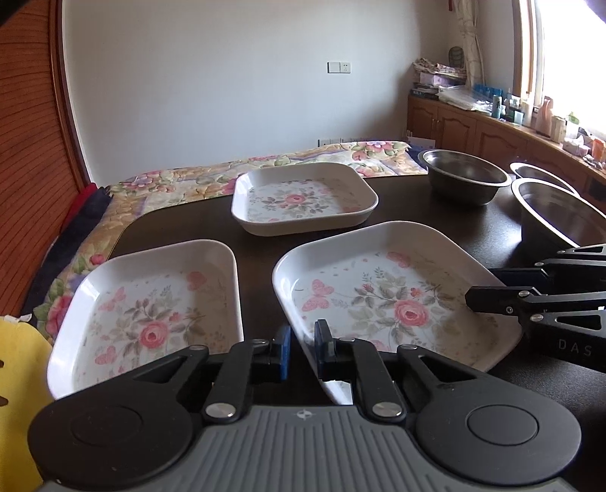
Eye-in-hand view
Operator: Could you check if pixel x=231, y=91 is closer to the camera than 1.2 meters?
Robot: no
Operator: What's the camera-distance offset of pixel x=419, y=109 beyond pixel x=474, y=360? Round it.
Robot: Pixel x=419, y=109 is farther by 1.66 meters.
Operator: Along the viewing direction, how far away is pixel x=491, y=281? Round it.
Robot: I'd say 0.17 meters.
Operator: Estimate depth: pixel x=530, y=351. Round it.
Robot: Close to 0.15 meters.
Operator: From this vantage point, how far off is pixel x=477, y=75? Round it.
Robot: It's about 1.40 meters away.
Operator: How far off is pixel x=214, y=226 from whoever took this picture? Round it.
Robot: Pixel x=214, y=226 sits about 0.29 meters away.
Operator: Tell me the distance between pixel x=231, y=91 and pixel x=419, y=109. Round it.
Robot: Around 1.38 meters, point to point.
